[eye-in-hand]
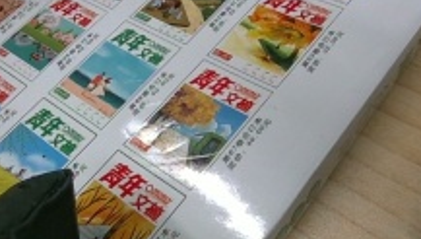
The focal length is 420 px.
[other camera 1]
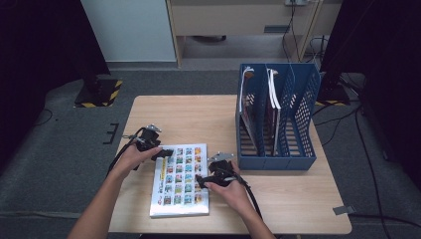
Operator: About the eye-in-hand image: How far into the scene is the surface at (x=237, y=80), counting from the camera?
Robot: Maybe 11.9cm.
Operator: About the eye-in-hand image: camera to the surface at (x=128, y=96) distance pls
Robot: About 12.3cm.
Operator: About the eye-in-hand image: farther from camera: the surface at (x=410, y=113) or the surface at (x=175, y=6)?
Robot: The surface at (x=175, y=6) is further away.
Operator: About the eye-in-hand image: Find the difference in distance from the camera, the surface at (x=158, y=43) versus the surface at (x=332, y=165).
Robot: Looks like 2.3cm.
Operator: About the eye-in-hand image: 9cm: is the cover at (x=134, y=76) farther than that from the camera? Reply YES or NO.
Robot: YES.
